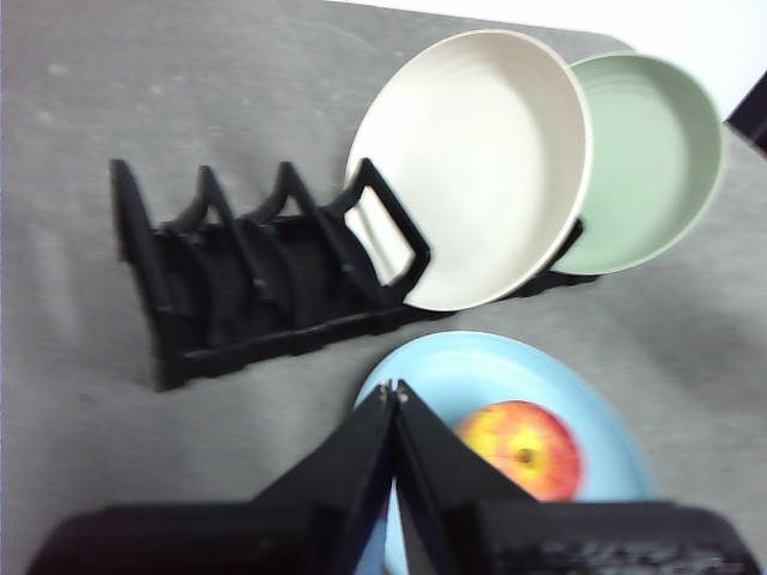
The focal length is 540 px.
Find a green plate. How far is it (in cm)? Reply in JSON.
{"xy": [656, 168], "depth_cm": 46.6}
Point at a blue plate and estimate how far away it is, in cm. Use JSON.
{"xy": [461, 371], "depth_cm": 39.6}
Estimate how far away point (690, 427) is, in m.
0.439
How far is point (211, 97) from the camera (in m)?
0.539
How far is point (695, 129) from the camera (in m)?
0.446
